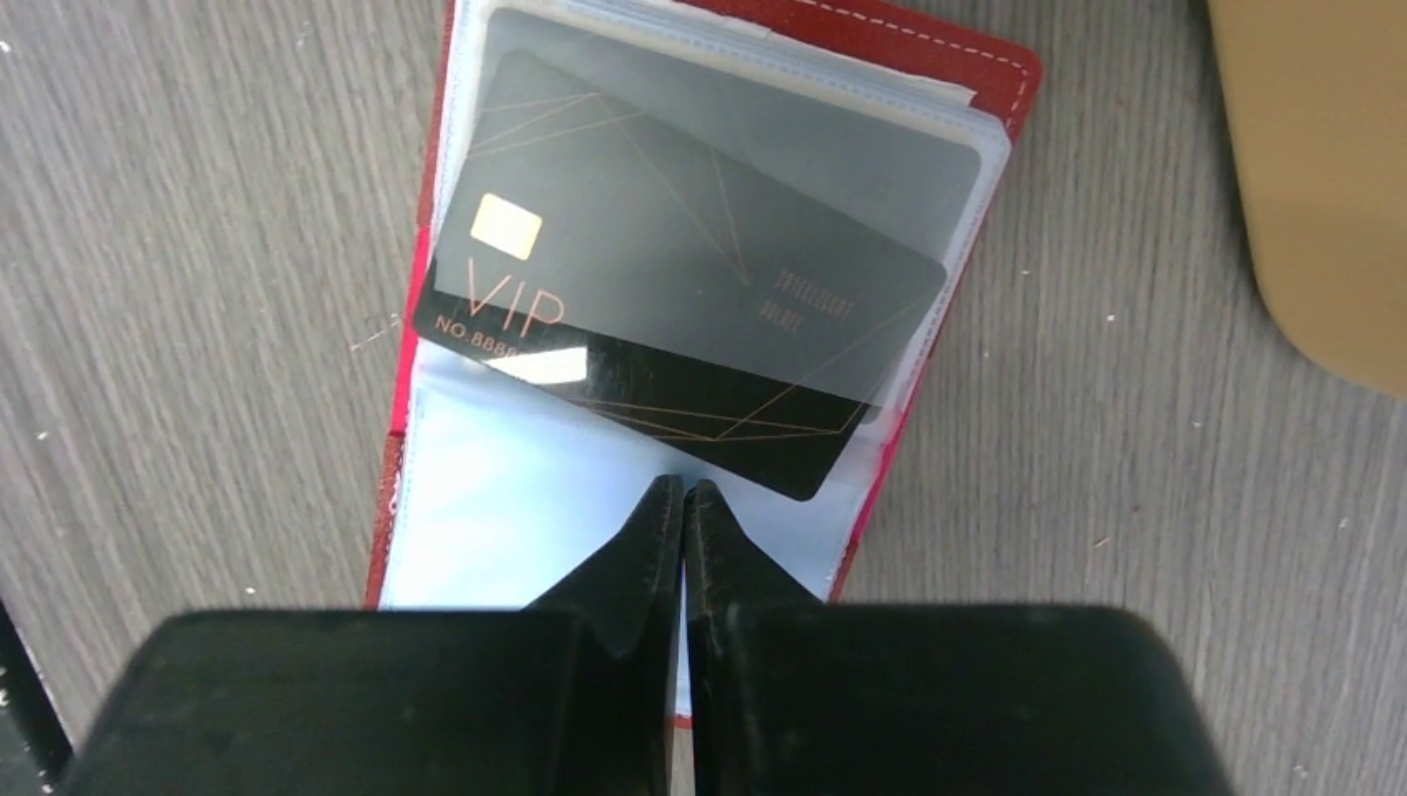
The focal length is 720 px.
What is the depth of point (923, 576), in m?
0.17
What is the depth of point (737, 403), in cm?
13.7
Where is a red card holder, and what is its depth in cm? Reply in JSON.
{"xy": [954, 53], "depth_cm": 12.4}
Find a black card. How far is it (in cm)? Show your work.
Location: (652, 282)
Edges: (456, 186), (879, 387)
Apparent span = sqrt((879 - 456)**2 + (387 - 186)**2) = 468 px
True span ~ 8.5 cm
Depth = focal length * true span / apparent span = 720 * 8.5 / 468 = 13.1 cm
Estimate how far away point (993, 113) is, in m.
0.13
